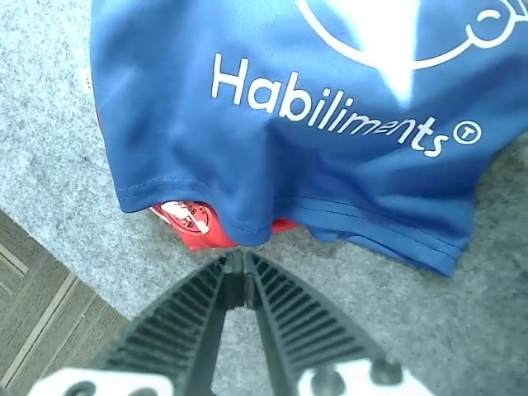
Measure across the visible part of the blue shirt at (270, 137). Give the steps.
Real span ~ 21.3 cm
Edges: (104, 137), (515, 137)
Apparent span = 515 - 104 = 411 px
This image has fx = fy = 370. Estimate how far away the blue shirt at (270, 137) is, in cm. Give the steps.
Depth = focal length * real span / apparent span = 370 * 21.3 / 411 = 19.2 cm
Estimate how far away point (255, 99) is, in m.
0.162
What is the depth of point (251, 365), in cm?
25.8
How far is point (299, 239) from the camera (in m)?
0.247
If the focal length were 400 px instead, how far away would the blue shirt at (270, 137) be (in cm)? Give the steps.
Depth = focal length * real span / apparent span = 400 * 21.3 / 411 = 20.7 cm
